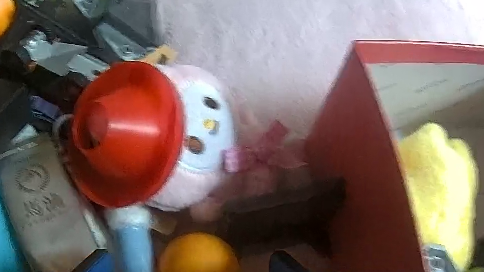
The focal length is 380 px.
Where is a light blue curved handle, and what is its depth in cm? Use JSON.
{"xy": [134, 261], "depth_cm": 17.0}
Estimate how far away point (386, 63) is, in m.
0.155
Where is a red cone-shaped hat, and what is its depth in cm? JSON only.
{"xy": [127, 132], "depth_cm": 15.7}
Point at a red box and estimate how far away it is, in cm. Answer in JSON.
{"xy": [353, 140], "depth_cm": 15.5}
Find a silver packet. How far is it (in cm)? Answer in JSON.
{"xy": [46, 205], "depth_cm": 17.7}
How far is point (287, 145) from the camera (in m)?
0.217
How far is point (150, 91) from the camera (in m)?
0.164
